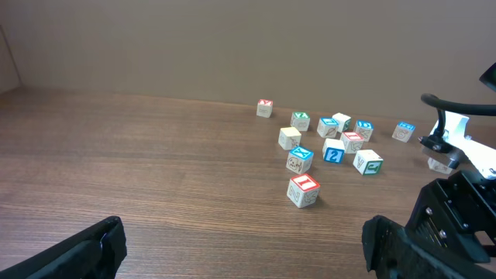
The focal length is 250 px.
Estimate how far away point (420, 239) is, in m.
0.073
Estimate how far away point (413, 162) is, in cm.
46.6
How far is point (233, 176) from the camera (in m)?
0.383
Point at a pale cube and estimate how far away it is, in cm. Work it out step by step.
Location: (304, 188)
Edge pixels: (291, 178), (314, 202)
Apparent size = sqrt((314 - 291)**2 + (202 - 178)**2) = 33 px
Physical size ~ 4.6 cm
Distance from the camera = focal length * physical size / apparent size = 250 * 4.6 / 33 = 34.8 cm
